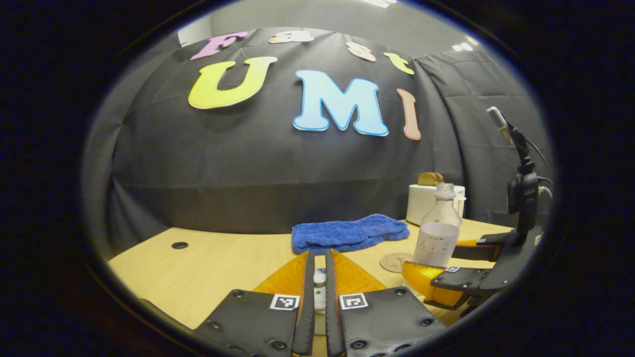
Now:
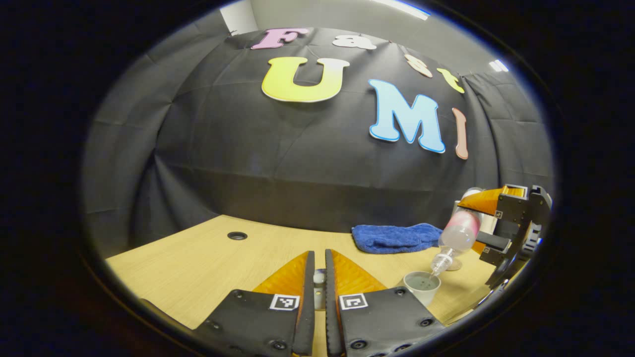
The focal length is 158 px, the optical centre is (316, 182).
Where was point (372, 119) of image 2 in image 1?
[297, 111]
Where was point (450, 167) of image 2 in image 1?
[399, 150]
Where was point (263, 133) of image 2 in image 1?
[190, 143]
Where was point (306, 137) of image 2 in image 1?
[228, 140]
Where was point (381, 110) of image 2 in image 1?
[307, 100]
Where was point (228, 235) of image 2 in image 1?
[172, 245]
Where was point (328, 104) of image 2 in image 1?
[250, 104]
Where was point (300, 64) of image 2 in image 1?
[228, 68]
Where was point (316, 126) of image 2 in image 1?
[237, 127]
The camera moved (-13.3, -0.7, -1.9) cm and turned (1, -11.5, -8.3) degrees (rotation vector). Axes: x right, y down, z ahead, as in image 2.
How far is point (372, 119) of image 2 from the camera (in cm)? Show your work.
In image 1: (297, 111)
Lens distortion: too large to triangulate
Depth: about 51.4 cm
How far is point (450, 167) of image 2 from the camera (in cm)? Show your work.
In image 1: (399, 150)
Lens distortion: too large to triangulate
Depth: about 52.5 cm
